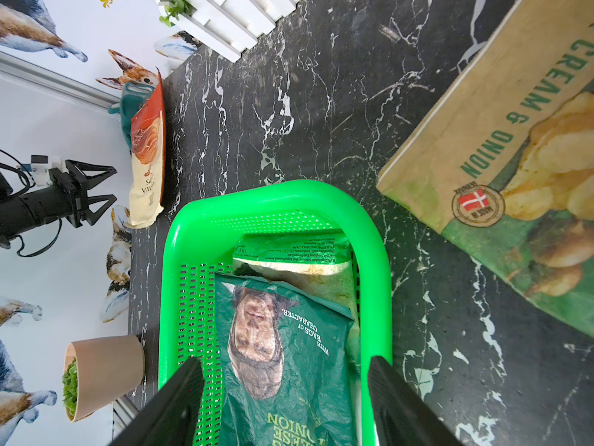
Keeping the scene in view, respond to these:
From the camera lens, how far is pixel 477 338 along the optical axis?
19.1 centimetres

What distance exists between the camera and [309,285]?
0.240 m

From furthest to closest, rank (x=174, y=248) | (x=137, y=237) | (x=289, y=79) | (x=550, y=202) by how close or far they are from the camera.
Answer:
(x=137, y=237) > (x=289, y=79) > (x=174, y=248) > (x=550, y=202)

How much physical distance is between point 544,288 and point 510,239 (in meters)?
0.031

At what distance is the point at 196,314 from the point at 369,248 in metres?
0.253

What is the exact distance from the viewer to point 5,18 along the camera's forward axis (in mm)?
435

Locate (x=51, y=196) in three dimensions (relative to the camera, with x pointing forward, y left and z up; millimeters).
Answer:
(446, 461, 47)

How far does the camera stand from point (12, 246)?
52.0 cm

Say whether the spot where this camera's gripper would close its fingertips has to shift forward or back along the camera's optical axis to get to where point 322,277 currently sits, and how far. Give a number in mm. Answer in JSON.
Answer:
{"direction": "forward", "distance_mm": 137}

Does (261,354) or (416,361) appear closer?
(416,361)

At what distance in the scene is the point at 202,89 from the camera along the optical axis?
46.1cm

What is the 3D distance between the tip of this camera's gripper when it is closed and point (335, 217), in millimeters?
94

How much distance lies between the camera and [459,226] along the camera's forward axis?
179 millimetres

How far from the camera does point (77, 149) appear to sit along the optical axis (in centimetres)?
62.3

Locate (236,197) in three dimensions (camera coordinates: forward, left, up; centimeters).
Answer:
(22.8, 5.6, 2.2)

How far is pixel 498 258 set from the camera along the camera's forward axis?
165mm

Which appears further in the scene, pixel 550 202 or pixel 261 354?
pixel 261 354

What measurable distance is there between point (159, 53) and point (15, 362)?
2.331 ft

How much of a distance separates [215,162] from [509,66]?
374mm

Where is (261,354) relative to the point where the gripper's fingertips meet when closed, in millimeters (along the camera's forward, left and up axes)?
(168, 35, -79)

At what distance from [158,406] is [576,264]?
19.8 centimetres

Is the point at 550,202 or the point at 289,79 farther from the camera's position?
the point at 289,79

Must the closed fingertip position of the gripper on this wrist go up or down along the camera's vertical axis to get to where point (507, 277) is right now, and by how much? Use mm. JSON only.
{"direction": "up", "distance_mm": 21}

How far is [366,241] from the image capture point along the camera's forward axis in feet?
0.494

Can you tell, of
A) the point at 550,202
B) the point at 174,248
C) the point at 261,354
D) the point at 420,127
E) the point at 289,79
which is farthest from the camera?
the point at 289,79

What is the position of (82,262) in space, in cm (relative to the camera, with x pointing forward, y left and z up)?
(61.9, 55.6, -9.5)

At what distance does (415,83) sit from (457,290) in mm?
169
